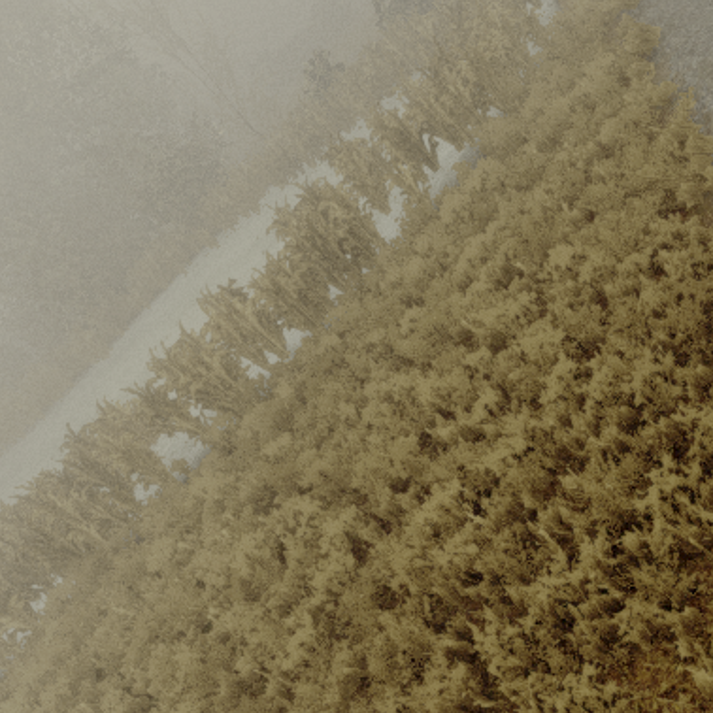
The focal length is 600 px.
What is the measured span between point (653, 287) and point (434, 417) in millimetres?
3220

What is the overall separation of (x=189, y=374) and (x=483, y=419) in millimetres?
6731

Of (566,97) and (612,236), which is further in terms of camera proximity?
(566,97)

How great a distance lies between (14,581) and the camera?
578 inches

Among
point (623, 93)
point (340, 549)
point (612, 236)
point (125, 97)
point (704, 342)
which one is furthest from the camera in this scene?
point (125, 97)

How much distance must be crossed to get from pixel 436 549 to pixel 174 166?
27691mm

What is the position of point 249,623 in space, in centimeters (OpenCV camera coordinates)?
(-128, 330, 783)

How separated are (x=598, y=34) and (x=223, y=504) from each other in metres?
11.8

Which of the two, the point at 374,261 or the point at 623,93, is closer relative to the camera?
the point at 623,93

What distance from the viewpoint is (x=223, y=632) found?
849cm

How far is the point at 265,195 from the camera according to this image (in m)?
27.9

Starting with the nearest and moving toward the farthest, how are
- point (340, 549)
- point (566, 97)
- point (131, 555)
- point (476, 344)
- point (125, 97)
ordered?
point (340, 549)
point (476, 344)
point (566, 97)
point (131, 555)
point (125, 97)

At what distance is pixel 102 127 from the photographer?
3365 centimetres

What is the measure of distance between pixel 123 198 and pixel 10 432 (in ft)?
41.5

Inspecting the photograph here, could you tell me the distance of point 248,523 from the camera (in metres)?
9.60

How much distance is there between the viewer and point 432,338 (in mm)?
8907

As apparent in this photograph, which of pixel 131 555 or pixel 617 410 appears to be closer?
pixel 617 410

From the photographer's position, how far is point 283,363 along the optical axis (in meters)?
13.0

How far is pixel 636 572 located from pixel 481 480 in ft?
7.11

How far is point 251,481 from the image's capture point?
10.1 m

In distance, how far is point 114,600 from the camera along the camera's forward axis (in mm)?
10888
